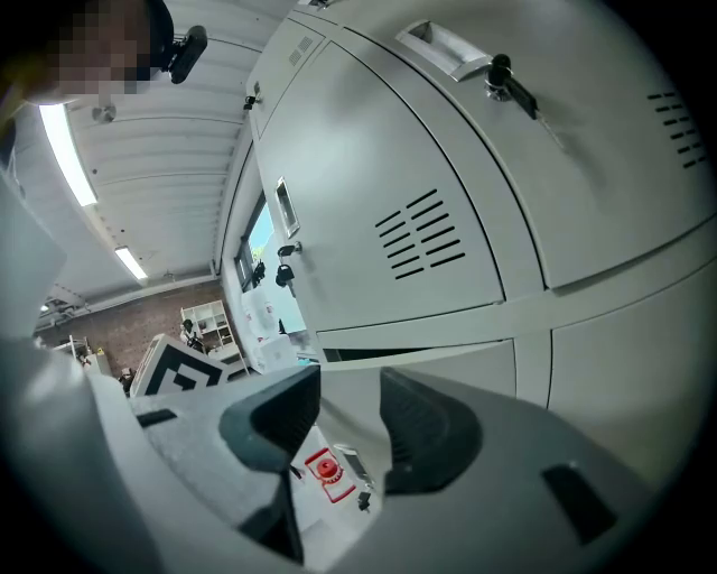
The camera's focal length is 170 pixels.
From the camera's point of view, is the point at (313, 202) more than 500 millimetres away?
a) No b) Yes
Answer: a
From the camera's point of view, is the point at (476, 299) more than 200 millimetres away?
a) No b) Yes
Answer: a
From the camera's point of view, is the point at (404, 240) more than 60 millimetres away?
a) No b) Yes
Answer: b
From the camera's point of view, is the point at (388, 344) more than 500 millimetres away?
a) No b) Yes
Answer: a
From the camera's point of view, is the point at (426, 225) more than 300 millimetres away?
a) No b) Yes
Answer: a
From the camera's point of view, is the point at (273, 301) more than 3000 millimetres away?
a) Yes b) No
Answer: b
